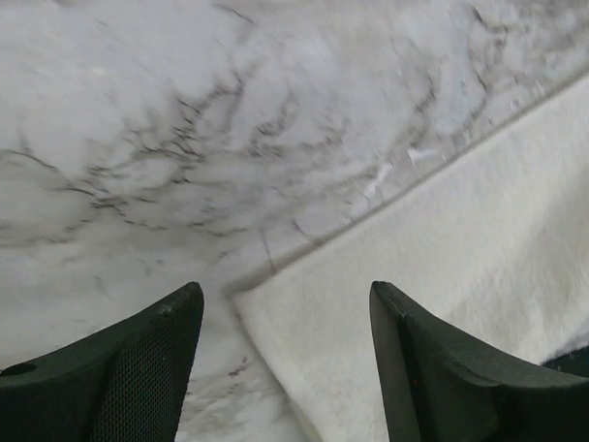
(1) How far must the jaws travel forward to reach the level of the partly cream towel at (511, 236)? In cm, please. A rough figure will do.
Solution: The gripper's remaining advance to be level with the partly cream towel is 9cm.
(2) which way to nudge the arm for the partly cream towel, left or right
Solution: From the hand's current position, the partly cream towel is to the right.
